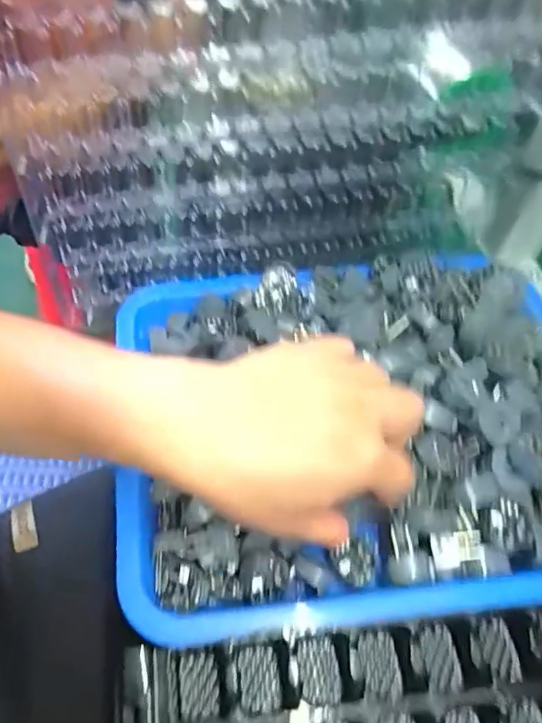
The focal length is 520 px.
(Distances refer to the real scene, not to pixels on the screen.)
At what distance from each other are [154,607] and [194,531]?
0.045 metres

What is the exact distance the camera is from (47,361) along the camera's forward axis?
28.5cm

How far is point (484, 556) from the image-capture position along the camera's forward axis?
312 millimetres

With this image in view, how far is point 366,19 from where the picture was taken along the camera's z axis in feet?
1.102

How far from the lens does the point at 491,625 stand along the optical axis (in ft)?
1.039

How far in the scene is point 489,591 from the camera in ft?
0.983

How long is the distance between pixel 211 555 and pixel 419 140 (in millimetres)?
324

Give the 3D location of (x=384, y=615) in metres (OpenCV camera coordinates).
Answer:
(0.057, 0.133, 0.285)

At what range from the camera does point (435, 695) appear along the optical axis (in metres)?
0.272

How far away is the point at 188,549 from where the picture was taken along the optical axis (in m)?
0.293

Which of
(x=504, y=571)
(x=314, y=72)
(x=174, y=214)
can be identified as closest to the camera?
(x=504, y=571)

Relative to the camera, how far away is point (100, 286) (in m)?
0.419

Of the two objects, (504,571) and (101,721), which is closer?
(504,571)

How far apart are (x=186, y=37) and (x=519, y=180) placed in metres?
0.285

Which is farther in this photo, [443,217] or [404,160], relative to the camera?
[443,217]

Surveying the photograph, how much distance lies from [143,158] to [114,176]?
24 mm

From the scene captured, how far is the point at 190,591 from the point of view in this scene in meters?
0.294

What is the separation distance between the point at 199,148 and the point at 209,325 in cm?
12.6

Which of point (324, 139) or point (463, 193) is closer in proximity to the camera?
point (324, 139)

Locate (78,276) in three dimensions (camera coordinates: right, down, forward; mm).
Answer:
(-159, -70, 408)

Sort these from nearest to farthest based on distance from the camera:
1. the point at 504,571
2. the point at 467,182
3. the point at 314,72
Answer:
the point at 504,571 < the point at 314,72 < the point at 467,182

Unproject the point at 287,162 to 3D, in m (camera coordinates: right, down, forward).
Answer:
(0.009, -0.147, 0.390)

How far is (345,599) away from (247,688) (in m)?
0.071
